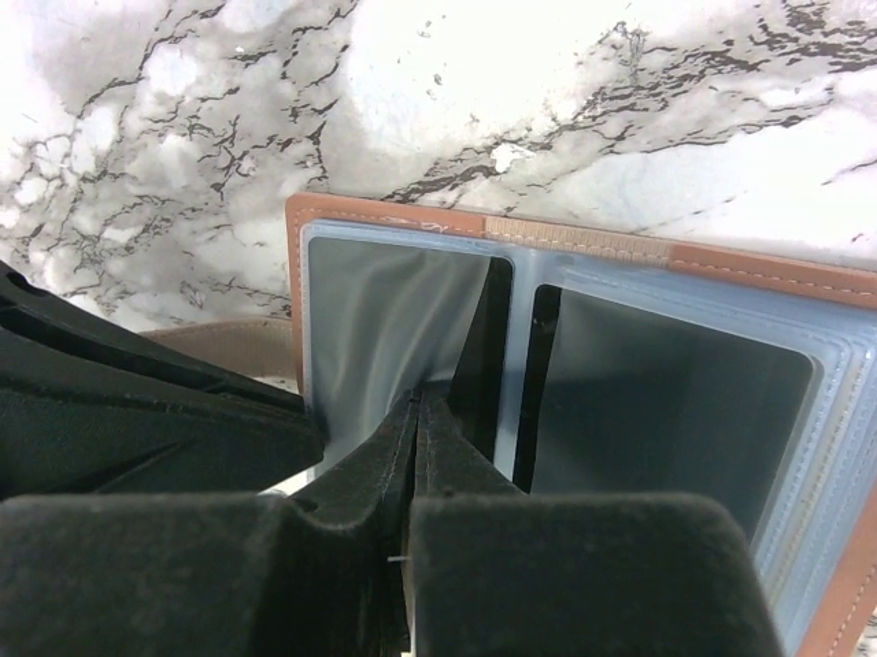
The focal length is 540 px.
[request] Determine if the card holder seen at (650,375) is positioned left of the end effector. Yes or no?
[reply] No
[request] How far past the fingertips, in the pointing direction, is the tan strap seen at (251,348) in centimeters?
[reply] 3.1 centimetres
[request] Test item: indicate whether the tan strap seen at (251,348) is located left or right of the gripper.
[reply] Left
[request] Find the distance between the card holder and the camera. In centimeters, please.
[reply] 10.8 centimetres
